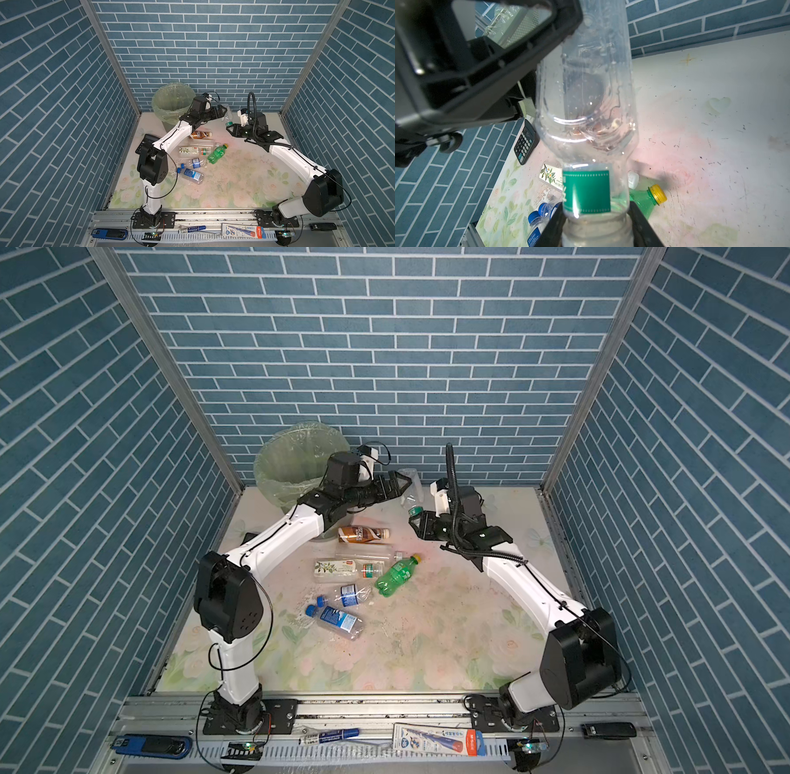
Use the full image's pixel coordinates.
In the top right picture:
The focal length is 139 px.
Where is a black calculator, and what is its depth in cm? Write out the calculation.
Location: (524, 141)
Opposite edges: (519, 162), (533, 127)
Size in the image = √((533 - 519)² + (162 - 127)²) = 38 px
Real size ≈ 14.3 cm
Distance = focal length × real size / size in the image = 139 × 14.3 / 38 = 52.3 cm
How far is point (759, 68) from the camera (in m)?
0.271
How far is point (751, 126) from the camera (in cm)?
24.6
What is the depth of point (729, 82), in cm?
28.8
